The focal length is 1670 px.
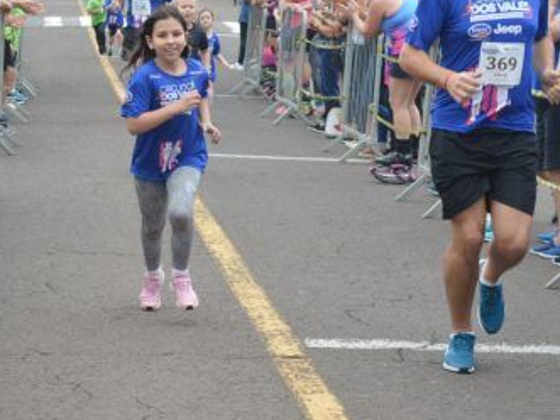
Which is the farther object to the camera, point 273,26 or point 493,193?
point 273,26

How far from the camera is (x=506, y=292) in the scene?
9310 mm

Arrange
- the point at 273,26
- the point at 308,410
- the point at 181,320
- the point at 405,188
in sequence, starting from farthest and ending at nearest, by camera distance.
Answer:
the point at 273,26, the point at 405,188, the point at 181,320, the point at 308,410

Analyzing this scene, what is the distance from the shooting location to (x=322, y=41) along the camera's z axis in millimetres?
17698

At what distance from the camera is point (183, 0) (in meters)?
12.2

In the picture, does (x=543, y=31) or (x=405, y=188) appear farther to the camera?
(x=405, y=188)

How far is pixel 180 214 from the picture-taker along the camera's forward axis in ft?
27.2

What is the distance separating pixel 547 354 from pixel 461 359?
648 mm

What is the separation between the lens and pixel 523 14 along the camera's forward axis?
723 cm

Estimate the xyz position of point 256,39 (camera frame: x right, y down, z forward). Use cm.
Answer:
(-32, -230, 2258)

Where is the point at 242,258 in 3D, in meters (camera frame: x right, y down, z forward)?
(-0.22, 0.29, 9.95)

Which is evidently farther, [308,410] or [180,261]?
[180,261]

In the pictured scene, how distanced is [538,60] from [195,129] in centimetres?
183

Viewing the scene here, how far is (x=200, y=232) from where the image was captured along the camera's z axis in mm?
10862

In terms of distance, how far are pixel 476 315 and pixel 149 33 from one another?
7.23ft

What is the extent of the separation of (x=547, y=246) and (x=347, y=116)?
552cm

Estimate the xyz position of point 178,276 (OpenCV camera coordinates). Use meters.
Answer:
(-0.51, 0.34, 8.45)

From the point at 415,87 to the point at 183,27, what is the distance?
369 centimetres

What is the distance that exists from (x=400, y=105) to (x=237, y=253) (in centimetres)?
158

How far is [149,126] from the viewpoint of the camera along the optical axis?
8194 mm

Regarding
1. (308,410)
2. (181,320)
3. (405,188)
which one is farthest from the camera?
(405,188)

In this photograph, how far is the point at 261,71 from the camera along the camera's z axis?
22064 mm

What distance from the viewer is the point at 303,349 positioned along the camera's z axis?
759cm
